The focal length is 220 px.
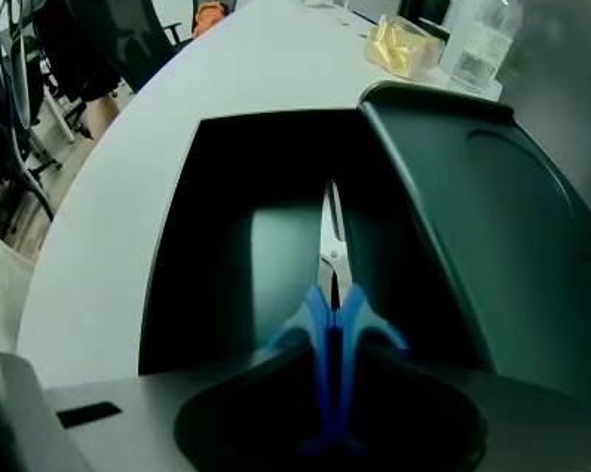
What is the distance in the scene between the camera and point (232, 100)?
0.271m

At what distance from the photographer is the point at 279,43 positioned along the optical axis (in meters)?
0.423

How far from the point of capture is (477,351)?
0.052 metres

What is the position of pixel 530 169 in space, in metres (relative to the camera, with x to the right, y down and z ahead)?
(0.154, -0.046, 0.096)

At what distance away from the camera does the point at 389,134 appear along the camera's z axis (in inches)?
4.25

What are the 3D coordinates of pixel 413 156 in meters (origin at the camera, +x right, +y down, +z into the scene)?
(0.058, -0.041, 0.098)

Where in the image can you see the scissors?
(334, 251)

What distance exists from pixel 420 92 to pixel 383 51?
33.7cm

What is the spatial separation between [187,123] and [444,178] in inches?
10.78

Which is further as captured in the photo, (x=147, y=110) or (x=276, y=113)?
(x=147, y=110)

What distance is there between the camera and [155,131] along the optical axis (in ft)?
0.794

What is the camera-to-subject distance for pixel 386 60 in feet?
1.087

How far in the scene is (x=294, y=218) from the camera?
0.165m

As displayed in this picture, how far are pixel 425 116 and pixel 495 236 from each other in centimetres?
9.2

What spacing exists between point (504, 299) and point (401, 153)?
0.081 m

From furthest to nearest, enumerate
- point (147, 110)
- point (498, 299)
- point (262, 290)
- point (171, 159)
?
point (147, 110) → point (171, 159) → point (262, 290) → point (498, 299)

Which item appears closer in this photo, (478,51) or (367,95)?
(367,95)

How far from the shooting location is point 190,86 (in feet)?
0.992
